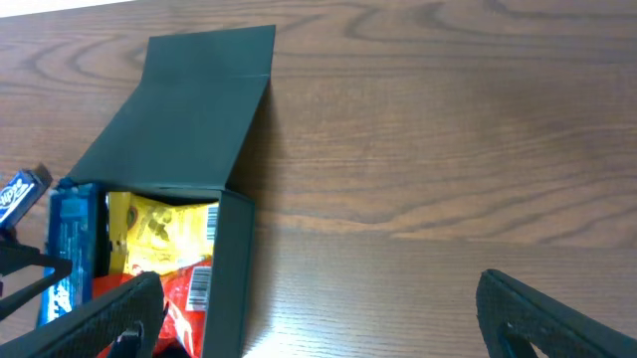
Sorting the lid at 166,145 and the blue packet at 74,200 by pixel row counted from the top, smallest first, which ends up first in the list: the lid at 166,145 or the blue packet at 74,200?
the lid
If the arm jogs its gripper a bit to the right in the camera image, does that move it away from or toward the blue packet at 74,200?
away from
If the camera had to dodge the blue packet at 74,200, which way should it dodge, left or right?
right
